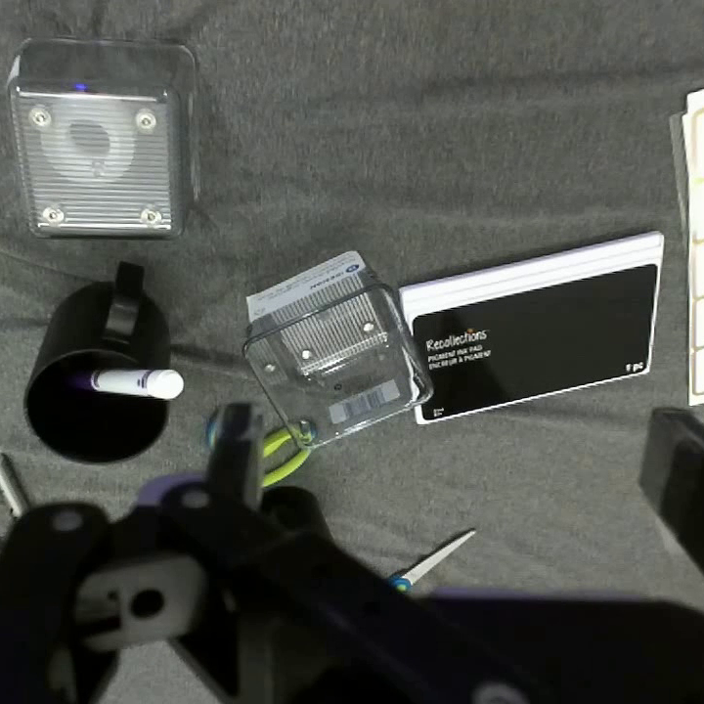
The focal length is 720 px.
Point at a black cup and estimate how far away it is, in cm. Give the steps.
Location: (93, 330)
Edge pixels: (76, 462), (143, 268)
Size in the image = √((143 − 76)² + (462 − 268)²) = 205 px
Actual size ≈ 13.2 cm
Depth = focal length × actual size ÷ size in the image = 720 × 13.2 ÷ 205 = 46.4 cm
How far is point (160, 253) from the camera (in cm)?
49.2
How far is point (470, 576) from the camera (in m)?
0.72
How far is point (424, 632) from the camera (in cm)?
7.9
